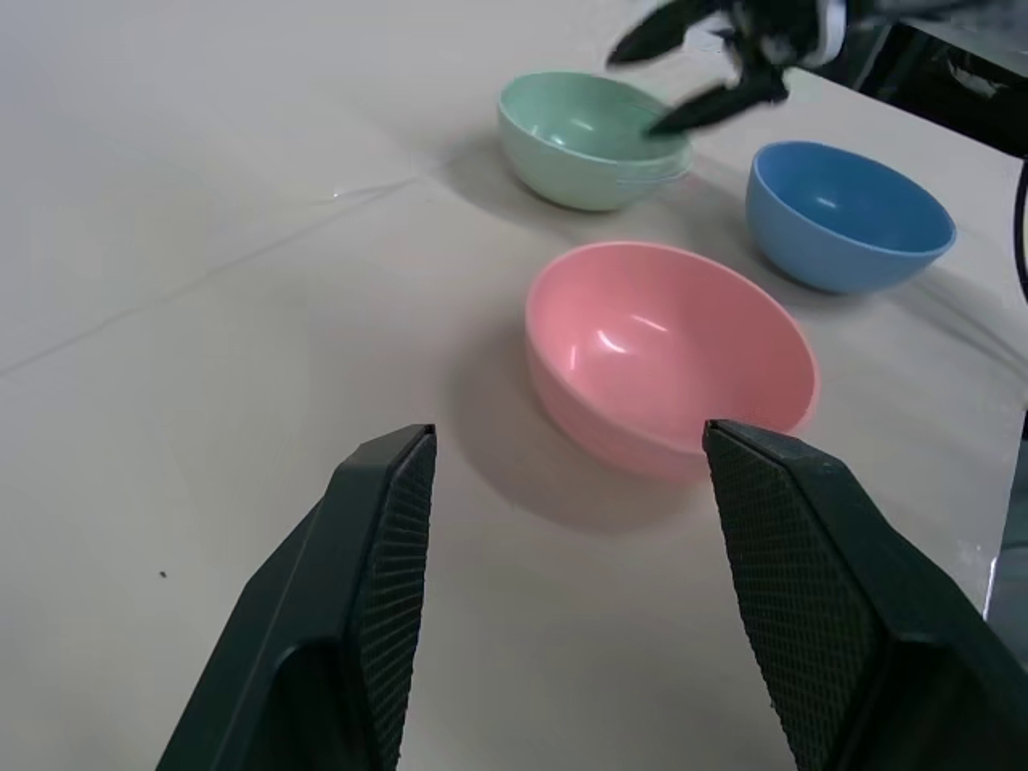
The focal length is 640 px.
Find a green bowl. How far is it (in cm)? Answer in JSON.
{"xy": [572, 127], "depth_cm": 46.1}
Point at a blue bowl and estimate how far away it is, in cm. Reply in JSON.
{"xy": [837, 241], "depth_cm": 35.9}
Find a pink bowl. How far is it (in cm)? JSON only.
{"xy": [654, 341], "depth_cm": 33.8}
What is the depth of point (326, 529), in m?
0.069
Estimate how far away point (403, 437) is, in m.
0.091
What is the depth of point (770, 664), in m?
0.079
